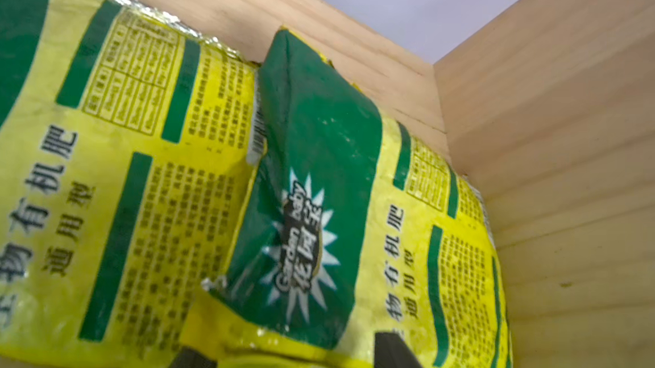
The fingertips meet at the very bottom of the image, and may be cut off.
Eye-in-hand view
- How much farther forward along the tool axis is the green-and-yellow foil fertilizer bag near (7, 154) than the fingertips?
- 0.6in
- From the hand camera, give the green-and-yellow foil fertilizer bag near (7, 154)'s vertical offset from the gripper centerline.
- up: 1.8in
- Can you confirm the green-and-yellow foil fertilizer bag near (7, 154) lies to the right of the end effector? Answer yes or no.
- no
